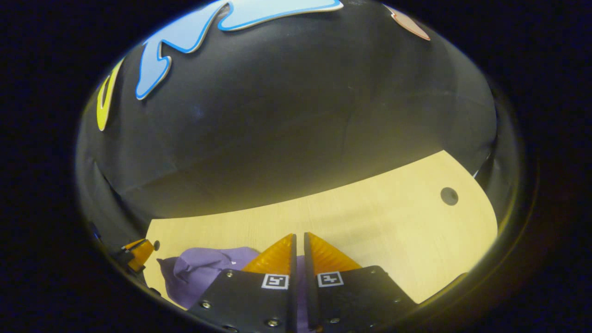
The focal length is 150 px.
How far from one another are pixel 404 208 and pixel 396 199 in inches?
1.20

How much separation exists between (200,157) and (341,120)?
0.25 metres

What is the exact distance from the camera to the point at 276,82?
6.23 inches

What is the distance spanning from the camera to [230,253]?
0.761ft

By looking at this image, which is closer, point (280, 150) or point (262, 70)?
point (262, 70)

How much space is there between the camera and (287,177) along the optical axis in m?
0.29

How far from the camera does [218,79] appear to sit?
0.461 feet

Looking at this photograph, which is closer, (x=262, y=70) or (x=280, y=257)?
(x=280, y=257)

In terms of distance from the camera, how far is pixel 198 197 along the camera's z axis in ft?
0.99

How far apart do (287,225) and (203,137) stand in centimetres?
24.1

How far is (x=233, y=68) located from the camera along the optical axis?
0.437 feet

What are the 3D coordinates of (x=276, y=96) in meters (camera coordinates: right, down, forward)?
(-0.027, -0.111, 0.173)

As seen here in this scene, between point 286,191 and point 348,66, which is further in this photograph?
point 286,191

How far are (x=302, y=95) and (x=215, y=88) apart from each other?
0.12 m

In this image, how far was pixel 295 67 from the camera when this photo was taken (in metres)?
0.14

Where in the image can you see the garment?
(203, 270)

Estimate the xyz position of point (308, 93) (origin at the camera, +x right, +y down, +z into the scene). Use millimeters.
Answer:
(15, -117, 174)

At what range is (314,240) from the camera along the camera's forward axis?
0.406 ft
